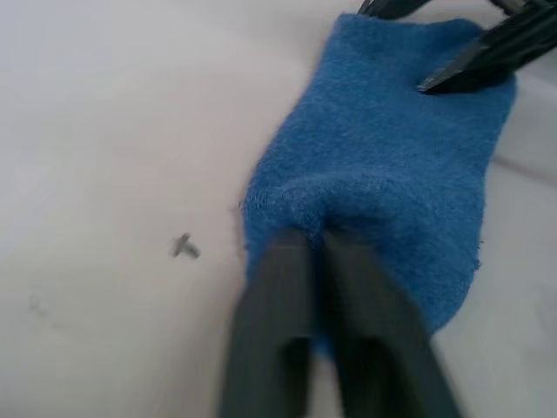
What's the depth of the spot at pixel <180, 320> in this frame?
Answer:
0.088 m
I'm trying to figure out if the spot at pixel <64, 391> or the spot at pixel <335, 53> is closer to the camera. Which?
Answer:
The spot at pixel <64, 391>
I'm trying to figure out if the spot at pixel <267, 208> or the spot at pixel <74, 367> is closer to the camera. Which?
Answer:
The spot at pixel <74, 367>
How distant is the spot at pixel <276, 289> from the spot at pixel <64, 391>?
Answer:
0.054 m
